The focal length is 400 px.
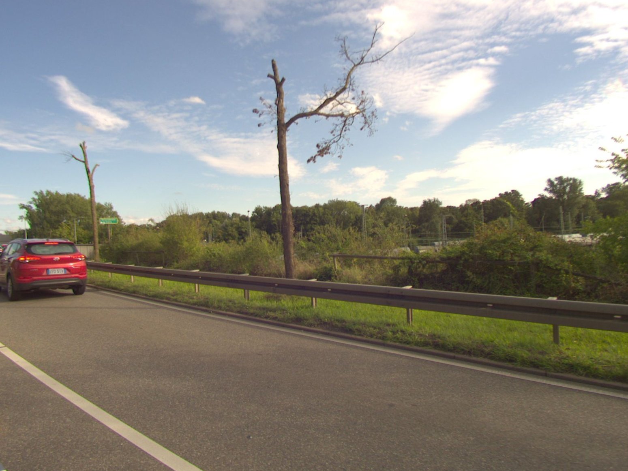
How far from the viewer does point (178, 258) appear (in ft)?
59.7

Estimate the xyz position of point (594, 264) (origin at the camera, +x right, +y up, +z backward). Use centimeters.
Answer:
(622, -63, -947)

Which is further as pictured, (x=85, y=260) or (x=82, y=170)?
(x=82, y=170)

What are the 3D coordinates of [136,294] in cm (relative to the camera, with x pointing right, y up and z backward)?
(-499, -161, -1104)

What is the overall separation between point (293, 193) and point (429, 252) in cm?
398

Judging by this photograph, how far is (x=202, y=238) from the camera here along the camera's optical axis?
18339mm

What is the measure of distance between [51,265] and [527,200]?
39.5 ft

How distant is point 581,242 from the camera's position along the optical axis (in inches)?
356

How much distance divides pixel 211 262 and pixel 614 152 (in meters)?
13.4

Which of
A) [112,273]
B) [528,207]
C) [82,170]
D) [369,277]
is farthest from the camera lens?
[82,170]

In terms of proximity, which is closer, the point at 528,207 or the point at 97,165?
the point at 528,207

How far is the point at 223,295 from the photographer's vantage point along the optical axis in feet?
32.0

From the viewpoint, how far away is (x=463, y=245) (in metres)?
10.8

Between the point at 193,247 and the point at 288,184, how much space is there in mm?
10105

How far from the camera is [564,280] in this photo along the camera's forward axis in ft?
28.7

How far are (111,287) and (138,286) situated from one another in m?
1.00

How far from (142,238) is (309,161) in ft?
47.1

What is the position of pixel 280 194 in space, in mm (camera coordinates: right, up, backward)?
(-742, 876, -8900)

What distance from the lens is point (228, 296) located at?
9.50 meters

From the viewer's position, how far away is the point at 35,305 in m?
9.57

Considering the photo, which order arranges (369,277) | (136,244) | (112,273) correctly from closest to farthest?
(369,277), (112,273), (136,244)

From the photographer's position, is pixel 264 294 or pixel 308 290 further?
pixel 264 294

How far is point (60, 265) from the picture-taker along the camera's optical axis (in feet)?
33.3
